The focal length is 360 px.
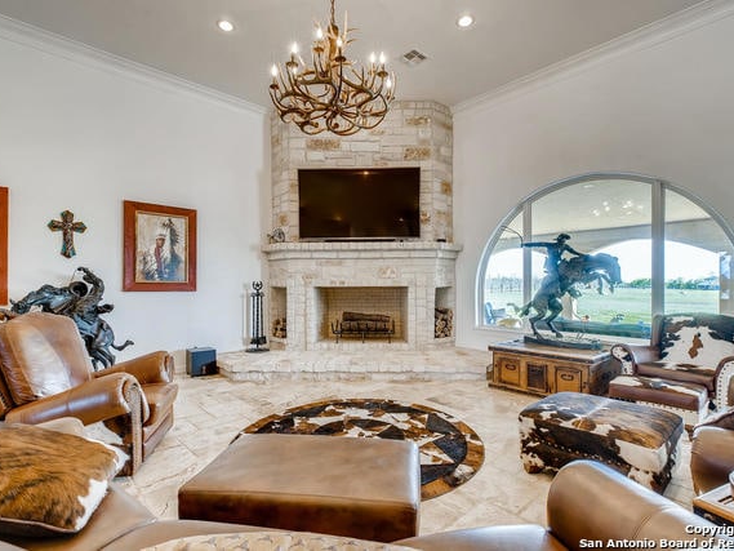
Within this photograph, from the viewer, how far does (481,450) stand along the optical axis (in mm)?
2516

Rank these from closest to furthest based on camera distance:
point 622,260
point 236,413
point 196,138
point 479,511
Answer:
point 479,511
point 236,413
point 622,260
point 196,138

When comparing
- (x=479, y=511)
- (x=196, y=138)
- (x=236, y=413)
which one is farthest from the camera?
(x=196, y=138)

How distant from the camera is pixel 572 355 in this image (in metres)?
3.48

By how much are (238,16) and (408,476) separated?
13.6ft

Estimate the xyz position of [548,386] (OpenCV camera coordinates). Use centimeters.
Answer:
(183, 112, 358)

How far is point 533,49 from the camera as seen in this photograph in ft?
13.1

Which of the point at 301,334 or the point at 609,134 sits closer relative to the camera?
the point at 609,134

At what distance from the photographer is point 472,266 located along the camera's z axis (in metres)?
5.19

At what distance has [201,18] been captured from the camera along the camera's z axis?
139 inches

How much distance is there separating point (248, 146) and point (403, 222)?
2.55 meters

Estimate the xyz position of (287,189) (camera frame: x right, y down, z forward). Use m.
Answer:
(-1.16, -1.26, 5.25)

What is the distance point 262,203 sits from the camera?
17.9 feet

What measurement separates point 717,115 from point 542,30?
6.03 ft

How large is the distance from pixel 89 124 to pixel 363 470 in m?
4.72

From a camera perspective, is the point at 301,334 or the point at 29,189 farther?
the point at 301,334

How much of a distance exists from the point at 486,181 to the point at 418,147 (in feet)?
3.58

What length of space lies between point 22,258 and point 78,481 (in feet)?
12.6

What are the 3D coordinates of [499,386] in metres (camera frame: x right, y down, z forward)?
(1.47, 1.22, 3.93)

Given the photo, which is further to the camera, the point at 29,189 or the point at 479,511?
the point at 29,189

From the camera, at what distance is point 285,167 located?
5243mm

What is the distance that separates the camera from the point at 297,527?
1.21 metres

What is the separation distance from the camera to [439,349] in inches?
201
